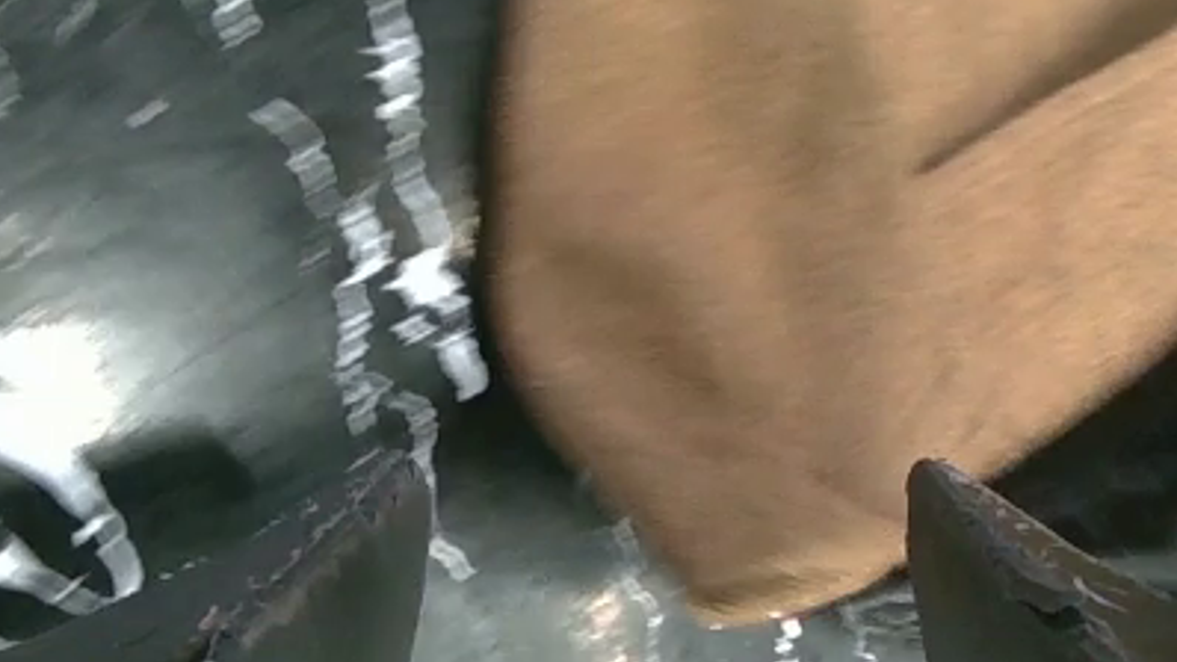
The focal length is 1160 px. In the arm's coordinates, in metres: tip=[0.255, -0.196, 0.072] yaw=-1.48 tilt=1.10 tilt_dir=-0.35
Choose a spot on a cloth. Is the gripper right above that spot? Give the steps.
Cloth: at (873, 51)
Where the gripper would land: (430, 472)
Offset right in the image: about 0.098 m
Offset up in the image: about 0.092 m
Image right, in the arm's axes = (cos(yaw), sin(yaw)) = (cos(-1.48), sin(-1.48)) = (0.091, -0.996)
Image up, in the arm's axes = (-sin(yaw), cos(yaw)) = (0.996, 0.091)
Move = offset right * image right + offset up * image up = 0.098 * (0.091, -0.996) + 0.092 * (0.996, 0.091) = (0.101, -0.089) m
New position = tip + move = (0.255, -0.196) + (0.101, -0.089) = (0.356, -0.285) m
Length of the move = sqrt(0.101^2 + (-0.089)^2) = 0.135 m
Lined up (within 0.02 m)? 0.135 >= 0.02, so no
